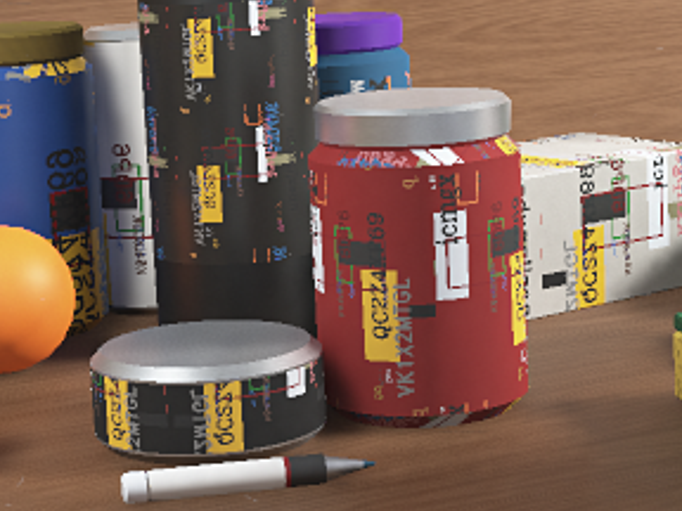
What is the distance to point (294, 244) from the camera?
92.1cm

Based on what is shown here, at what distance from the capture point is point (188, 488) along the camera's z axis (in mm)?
714

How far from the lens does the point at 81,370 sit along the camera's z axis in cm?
90.9

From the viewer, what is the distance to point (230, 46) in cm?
89.7

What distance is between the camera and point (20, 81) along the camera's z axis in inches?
37.05

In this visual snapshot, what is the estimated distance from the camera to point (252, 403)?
754 mm

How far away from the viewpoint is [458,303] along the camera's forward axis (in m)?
0.780

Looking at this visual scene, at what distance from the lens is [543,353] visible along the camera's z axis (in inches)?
35.40
